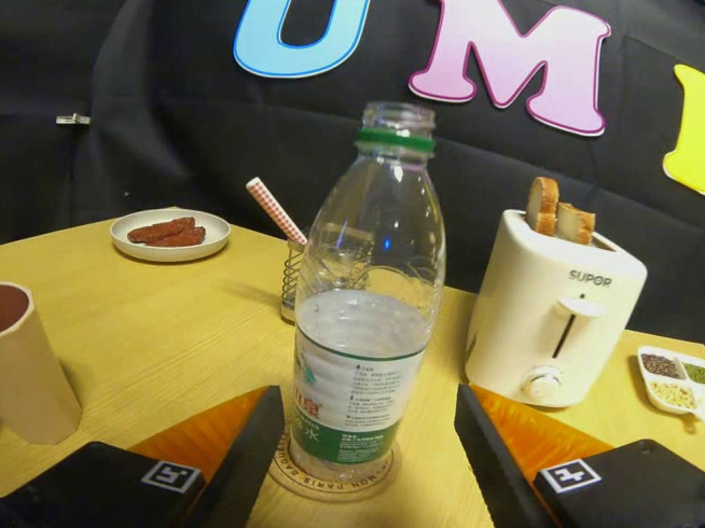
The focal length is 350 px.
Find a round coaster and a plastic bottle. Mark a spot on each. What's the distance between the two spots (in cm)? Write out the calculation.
Round coaster: at (305, 485), depth ≈ 15.4 cm
Plastic bottle: at (372, 266), depth ≈ 12.3 cm
Difference in the image plane ≈ 15.1 cm
Depth difference = 15.4 − 12.3 = 3.1 cm
Straight-line distance = √(difference in the image plane² + depth difference²) = √(15.1² + 3.1²) = 15.4 cm
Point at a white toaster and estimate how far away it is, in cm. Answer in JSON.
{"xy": [564, 286], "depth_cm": 23.4}
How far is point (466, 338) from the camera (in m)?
0.391
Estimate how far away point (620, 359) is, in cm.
36.8
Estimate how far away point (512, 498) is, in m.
0.065
